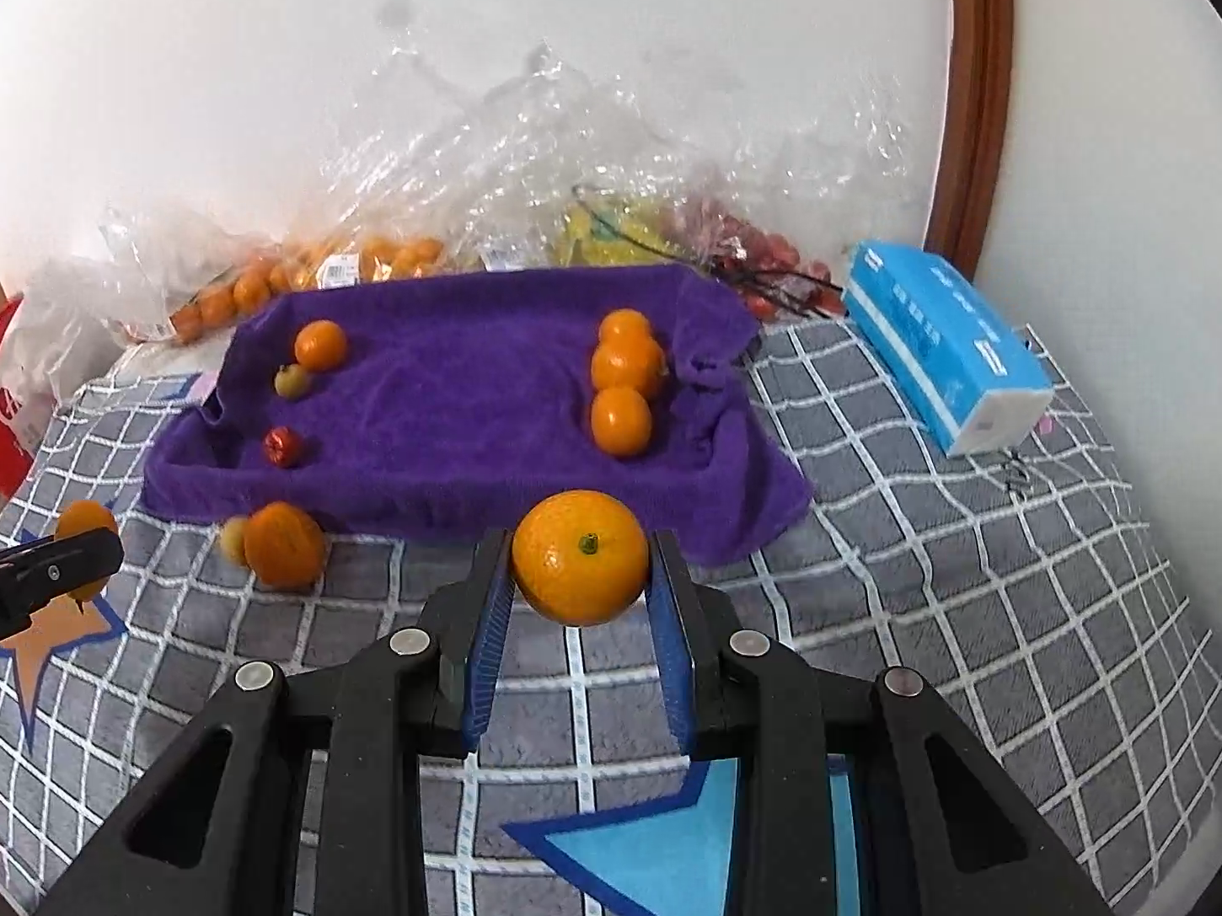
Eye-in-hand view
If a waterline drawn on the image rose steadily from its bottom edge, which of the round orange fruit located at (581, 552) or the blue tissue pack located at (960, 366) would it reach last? the blue tissue pack
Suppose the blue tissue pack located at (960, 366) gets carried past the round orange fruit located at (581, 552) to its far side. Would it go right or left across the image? left
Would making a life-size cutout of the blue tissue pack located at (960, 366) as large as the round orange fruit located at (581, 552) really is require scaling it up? no
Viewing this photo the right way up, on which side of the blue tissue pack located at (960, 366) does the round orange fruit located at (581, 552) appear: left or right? left
